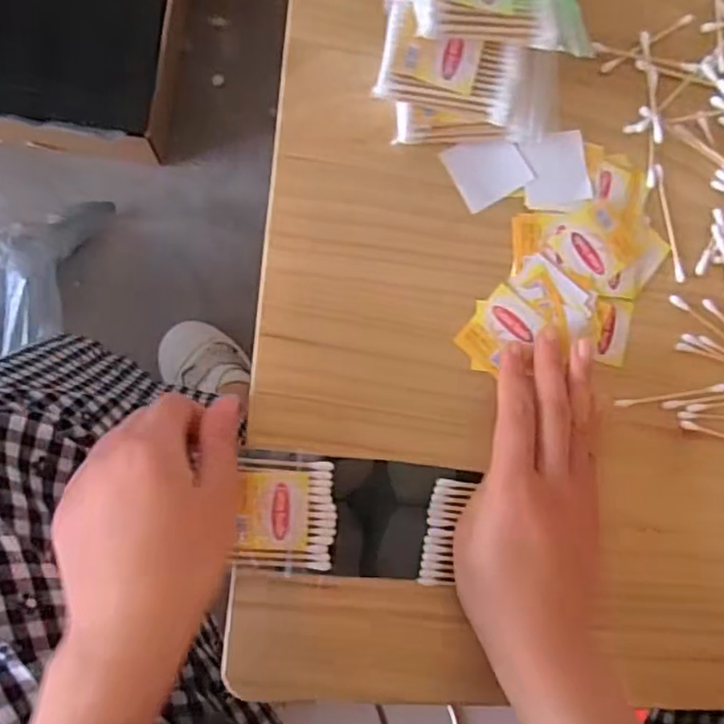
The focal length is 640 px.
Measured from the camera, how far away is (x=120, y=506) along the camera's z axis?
0.274m

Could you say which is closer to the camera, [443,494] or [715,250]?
[443,494]

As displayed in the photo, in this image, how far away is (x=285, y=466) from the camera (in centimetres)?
32.7

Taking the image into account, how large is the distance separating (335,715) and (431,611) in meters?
0.605

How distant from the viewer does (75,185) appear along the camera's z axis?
85.8cm

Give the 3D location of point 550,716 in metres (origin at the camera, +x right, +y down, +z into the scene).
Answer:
(0.087, 0.163, 0.281)

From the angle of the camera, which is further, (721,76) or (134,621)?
(721,76)

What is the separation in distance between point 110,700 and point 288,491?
120mm

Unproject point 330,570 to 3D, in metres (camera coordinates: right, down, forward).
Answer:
(-0.016, 0.110, 0.330)

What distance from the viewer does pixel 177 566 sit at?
0.888 feet

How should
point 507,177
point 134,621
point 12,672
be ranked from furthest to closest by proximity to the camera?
point 507,177
point 12,672
point 134,621

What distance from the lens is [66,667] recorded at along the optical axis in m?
0.252

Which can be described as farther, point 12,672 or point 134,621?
point 12,672

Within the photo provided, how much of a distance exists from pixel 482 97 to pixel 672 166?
13.4 cm

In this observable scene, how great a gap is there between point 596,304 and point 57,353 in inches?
17.71

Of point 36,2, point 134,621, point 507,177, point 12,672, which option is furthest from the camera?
point 36,2

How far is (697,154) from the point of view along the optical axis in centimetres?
38.7

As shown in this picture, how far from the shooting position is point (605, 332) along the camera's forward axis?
366 mm

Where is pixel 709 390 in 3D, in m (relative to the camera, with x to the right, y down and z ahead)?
(0.204, 0.017, 0.368)

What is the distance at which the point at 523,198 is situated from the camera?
36.9 cm

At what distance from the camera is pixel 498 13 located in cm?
33.2

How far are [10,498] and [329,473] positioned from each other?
16.2 centimetres

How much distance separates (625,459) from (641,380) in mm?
47
